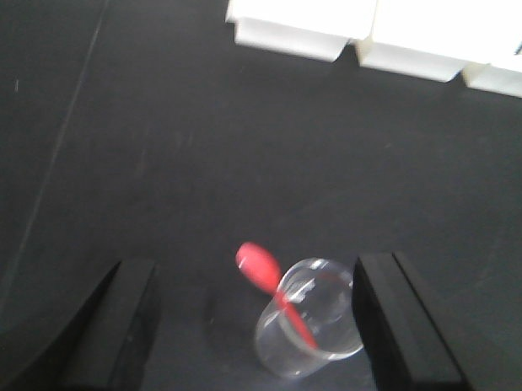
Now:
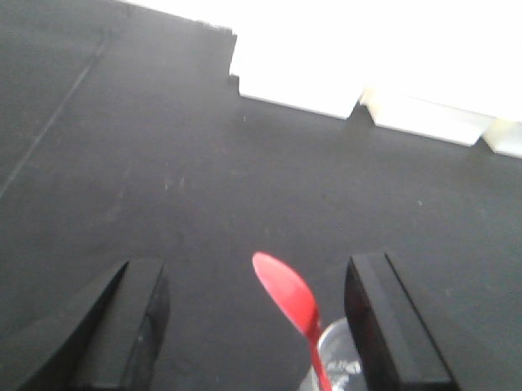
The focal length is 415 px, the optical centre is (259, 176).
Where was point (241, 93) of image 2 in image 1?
[237, 41]
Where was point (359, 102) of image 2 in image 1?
[347, 45]
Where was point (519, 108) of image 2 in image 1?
[491, 50]
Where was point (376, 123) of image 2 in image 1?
[361, 64]
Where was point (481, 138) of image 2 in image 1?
[459, 73]
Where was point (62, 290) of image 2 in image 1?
[113, 232]
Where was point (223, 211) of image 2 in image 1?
[225, 163]
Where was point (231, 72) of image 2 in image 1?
[227, 19]
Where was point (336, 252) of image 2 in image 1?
[312, 194]
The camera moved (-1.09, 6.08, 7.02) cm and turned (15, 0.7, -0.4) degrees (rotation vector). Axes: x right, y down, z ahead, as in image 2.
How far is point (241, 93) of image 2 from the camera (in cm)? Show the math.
Match in image 1: (237, 41)
Lens distortion: small
Corrected for the turn = (237, 41) rotated by (-15, -0.7, 0.4) degrees = (234, 154)
Parallax in y = 154 − 93 = 61 px
Pixels from centre = 154 − 176 = -22 px
Depth = (focal length × move down − pixels from centre × move ahead) ÷ parallax = (415 × 6.08 − (-22) × 7.02) ÷ 61 = (2523.2 − (-154.44)) ÷ 61 = 2677.64 ÷ 61 = 43.9 cm
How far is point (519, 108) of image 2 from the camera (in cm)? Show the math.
Match in image 1: (491, 50)
Lens distortion: small
Corrected for the turn = (491, 50) rotated by (-15, -0.7, 0.4) degrees = (475, 164)
Parallax in y = 164 − 108 = 56 px
Pixels from centre = 164 − 176 = -12 px
Depth = (focal length × move down − pixels from centre × move ahead) ÷ parallax = (415 × 6.08 − (-12) × 7.02) ÷ 56 = (2523.2 − (-84.24)) ÷ 56 = 2607.44 ÷ 56 = 46.6 cm
